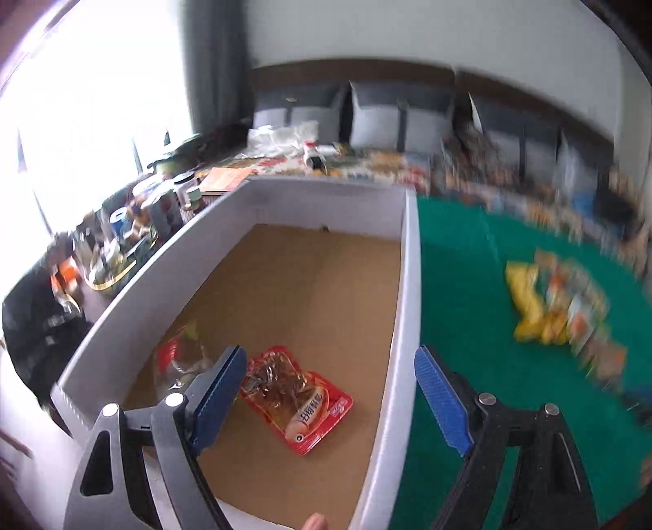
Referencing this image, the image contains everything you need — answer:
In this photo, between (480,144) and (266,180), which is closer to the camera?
(266,180)

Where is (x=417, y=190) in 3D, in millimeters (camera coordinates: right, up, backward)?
(321, 326, -816)

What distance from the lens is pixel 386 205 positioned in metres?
0.38

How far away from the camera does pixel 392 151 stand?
3.674 ft

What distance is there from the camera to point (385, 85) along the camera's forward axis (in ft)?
3.29

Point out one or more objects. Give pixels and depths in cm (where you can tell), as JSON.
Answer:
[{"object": "red snack pouch", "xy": [297, 401]}, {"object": "box", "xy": [409, 261], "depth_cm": 24.1}]

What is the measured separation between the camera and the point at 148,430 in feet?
0.17

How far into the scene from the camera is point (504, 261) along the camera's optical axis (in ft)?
1.27

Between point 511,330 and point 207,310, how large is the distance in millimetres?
423

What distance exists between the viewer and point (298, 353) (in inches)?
10.57

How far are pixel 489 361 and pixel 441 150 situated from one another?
1.14 meters

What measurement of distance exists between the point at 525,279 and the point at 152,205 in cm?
88.8

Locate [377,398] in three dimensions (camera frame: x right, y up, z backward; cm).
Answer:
(4.9, -11.5, -22.7)

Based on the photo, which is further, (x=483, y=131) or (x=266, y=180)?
(x=483, y=131)

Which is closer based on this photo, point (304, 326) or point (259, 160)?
point (304, 326)

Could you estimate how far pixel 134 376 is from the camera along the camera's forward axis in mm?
225

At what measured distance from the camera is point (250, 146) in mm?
1270

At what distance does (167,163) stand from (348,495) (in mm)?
1603
